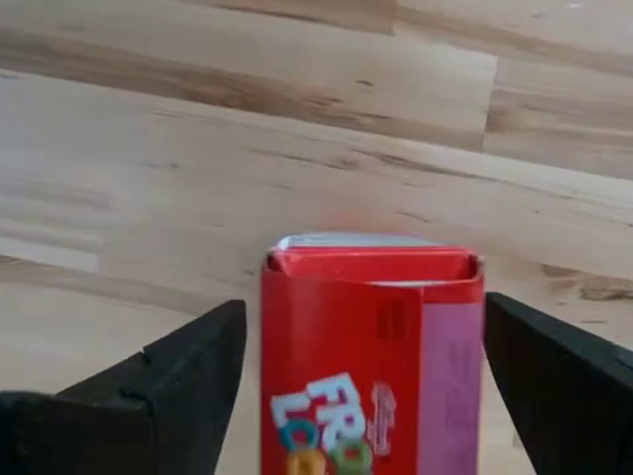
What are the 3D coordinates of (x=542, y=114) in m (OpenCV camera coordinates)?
(0.103, -0.056, 0.191)

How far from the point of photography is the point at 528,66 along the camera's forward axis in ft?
0.62

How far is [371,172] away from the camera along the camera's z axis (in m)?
0.20

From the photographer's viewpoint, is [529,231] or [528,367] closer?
[528,367]

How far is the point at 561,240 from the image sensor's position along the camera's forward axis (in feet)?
0.64

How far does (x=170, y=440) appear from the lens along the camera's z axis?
6.5cm

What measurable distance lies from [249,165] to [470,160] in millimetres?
102

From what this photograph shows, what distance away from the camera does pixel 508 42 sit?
0.624 feet

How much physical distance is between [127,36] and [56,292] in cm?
12.8

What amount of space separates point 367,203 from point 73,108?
5.79 inches

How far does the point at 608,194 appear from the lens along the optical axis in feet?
0.63

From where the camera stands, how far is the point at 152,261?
8.14 inches

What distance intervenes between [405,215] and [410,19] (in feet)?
0.29

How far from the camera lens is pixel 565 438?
0.07 metres

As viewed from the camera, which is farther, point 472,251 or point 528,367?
point 472,251

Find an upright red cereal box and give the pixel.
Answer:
(371,356)

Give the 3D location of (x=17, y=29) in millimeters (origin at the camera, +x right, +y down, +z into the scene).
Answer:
(-142, -99, 204)
